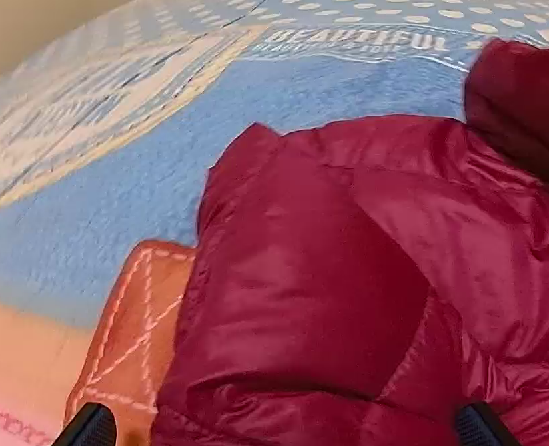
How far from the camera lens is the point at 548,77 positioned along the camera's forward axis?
121mm

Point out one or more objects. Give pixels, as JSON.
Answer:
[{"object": "jacket", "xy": [511, 334]}]

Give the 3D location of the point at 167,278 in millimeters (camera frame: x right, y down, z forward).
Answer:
(-43, 21, 159)

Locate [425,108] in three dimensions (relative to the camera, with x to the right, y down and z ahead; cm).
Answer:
(8.8, -7.0, 22.6)

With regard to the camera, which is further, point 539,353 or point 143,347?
point 143,347

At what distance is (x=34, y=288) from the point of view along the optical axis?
0.559 feet

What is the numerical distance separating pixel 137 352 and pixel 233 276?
5.7cm

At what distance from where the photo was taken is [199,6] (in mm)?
598

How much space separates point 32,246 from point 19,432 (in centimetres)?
10.8

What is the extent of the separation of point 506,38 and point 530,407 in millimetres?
369

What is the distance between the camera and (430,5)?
0.43m

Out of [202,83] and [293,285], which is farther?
[202,83]

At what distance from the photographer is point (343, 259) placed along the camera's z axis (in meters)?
0.11

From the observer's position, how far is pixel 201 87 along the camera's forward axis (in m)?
0.30

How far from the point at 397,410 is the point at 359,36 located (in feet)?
1.12

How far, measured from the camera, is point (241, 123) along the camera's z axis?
242mm

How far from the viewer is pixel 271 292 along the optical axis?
0.334 feet

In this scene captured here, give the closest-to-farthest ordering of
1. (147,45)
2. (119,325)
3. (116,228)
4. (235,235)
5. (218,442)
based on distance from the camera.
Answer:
(218,442), (235,235), (119,325), (116,228), (147,45)
